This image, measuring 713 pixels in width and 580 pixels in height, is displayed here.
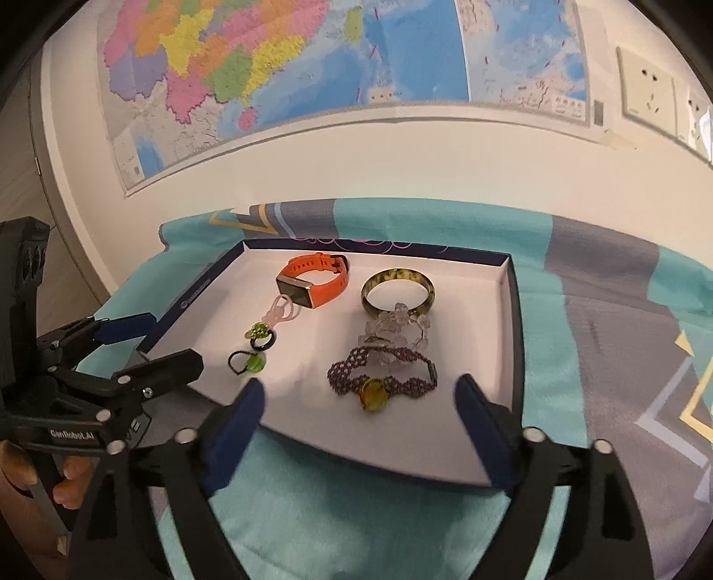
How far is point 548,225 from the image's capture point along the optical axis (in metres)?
0.230

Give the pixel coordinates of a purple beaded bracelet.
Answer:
[383, 384]

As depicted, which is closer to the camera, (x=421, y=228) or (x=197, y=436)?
(x=197, y=436)

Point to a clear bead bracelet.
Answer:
(401, 326)

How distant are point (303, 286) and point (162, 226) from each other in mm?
478

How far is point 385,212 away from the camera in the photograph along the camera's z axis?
11.67 inches

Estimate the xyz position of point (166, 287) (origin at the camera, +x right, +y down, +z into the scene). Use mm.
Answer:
(-281, -31, 327)

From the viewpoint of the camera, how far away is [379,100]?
8.95 inches

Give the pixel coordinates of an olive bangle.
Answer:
(397, 275)

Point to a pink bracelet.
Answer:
[283, 312]

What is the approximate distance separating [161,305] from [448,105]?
0.409 metres

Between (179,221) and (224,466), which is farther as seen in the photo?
(179,221)

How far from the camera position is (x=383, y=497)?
0.396 ft

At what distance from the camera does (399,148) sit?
259 mm

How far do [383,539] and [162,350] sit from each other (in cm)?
23.8

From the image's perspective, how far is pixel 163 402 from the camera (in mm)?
183

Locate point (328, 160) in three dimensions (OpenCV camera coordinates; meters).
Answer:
(-0.037, -0.180, 0.296)

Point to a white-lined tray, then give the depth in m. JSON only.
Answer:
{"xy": [515, 321], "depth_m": 0.165}

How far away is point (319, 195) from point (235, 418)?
31.3cm

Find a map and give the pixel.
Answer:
[268, 67]

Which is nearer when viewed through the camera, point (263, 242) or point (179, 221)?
point (263, 242)

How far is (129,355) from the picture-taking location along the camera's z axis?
9.07 inches

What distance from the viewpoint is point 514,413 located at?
0.391 feet
